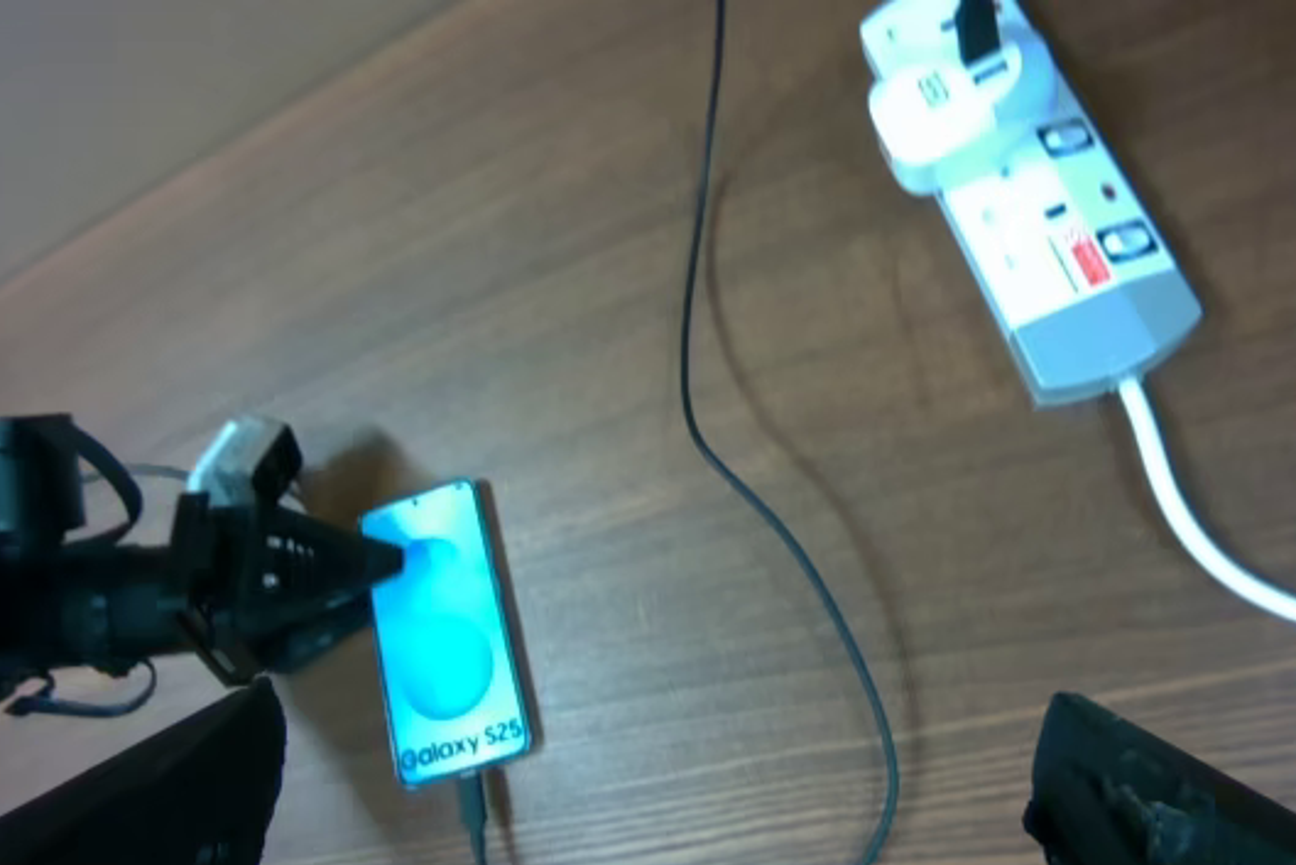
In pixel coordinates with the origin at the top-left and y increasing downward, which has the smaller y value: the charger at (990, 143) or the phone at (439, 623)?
the charger
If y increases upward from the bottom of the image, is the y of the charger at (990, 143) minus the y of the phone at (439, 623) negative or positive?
positive
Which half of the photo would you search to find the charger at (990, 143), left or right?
right
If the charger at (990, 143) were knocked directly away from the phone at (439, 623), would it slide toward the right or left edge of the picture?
right
